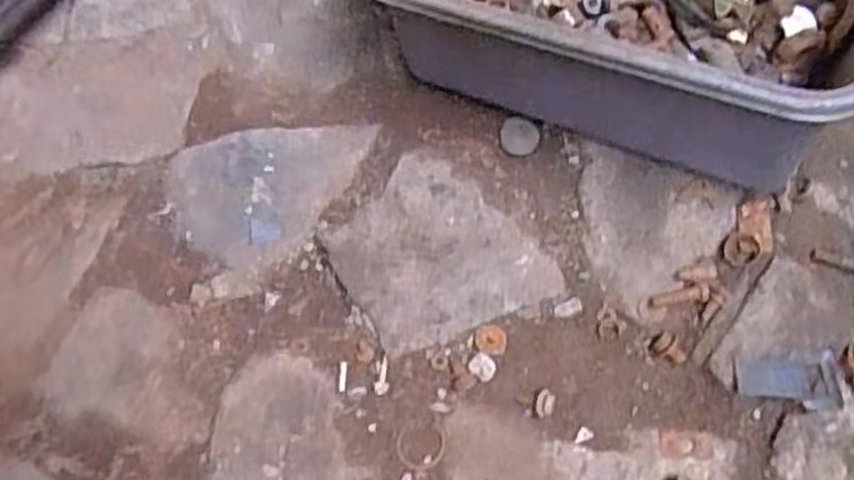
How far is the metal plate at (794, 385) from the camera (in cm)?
46.9
